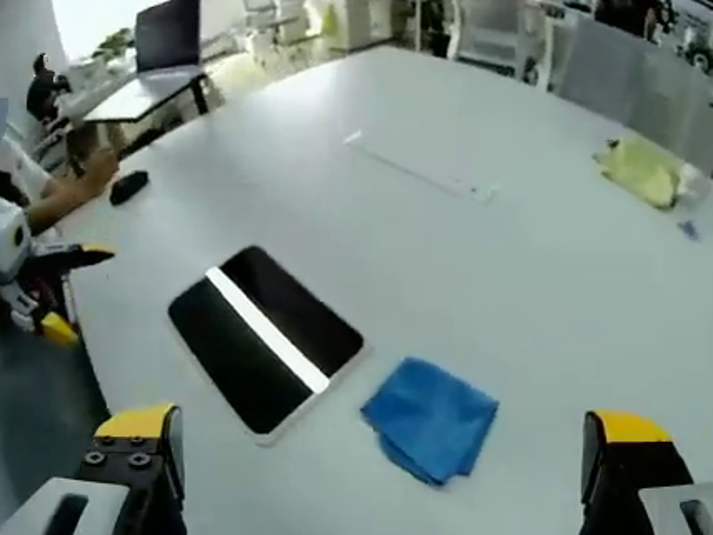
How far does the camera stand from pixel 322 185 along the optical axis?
0.57m

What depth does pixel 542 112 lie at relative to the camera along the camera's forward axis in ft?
2.41

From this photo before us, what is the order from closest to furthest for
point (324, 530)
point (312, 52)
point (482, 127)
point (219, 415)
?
point (324, 530), point (219, 415), point (482, 127), point (312, 52)

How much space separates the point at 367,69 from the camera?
37.78 inches

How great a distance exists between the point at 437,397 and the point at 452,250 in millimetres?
209

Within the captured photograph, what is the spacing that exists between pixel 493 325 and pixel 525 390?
8.6 centimetres

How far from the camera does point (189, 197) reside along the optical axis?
583 millimetres

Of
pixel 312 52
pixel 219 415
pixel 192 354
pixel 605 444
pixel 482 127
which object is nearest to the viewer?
pixel 605 444

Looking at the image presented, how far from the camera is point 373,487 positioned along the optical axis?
0.28 m

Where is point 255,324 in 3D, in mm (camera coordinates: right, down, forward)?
(-118, 67, 398)

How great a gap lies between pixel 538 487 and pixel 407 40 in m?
4.79

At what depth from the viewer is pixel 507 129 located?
670 millimetres

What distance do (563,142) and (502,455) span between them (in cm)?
65.5

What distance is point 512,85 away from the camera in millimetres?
852

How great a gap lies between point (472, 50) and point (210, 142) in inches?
74.39

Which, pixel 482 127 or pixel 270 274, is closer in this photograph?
pixel 270 274

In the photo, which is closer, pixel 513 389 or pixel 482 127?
pixel 513 389

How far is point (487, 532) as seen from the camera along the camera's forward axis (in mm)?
236

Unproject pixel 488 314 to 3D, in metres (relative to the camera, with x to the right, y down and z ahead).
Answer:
(0.154, 0.055, 0.388)

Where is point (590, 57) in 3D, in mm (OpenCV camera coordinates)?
(677, -608, 715)

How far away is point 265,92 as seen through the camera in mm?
893

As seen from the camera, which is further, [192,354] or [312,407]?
[192,354]

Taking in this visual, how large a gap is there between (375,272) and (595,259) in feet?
1.06
